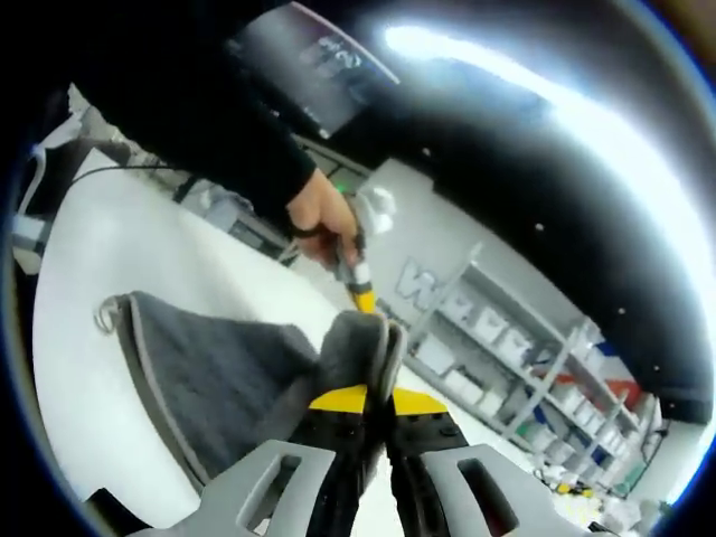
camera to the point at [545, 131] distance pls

138.6 cm

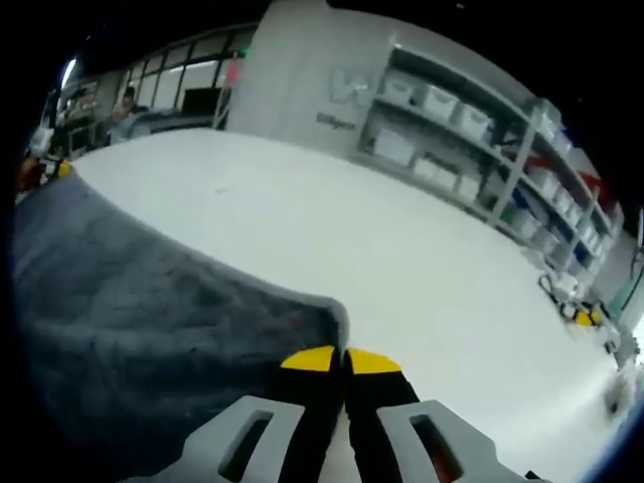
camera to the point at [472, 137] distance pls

133.5 cm

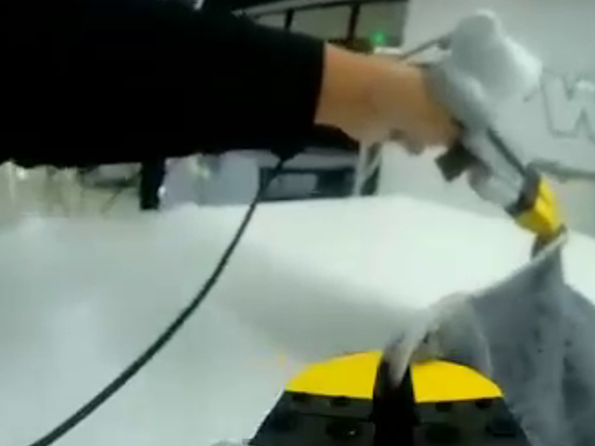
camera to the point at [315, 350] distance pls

29.5 cm

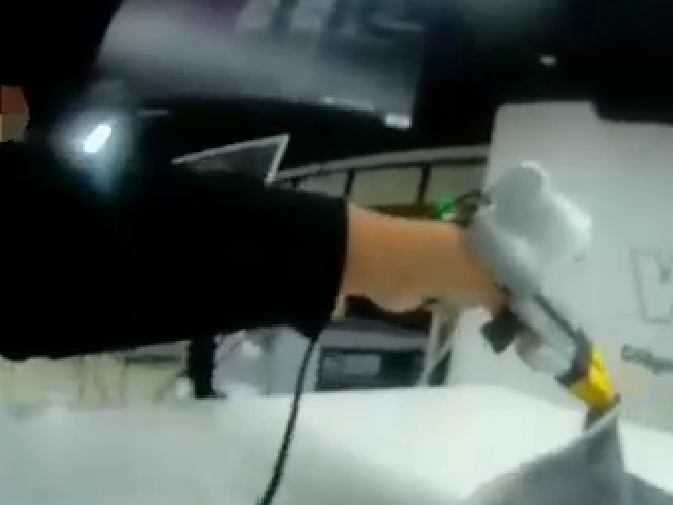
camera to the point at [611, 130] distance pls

248.6 cm

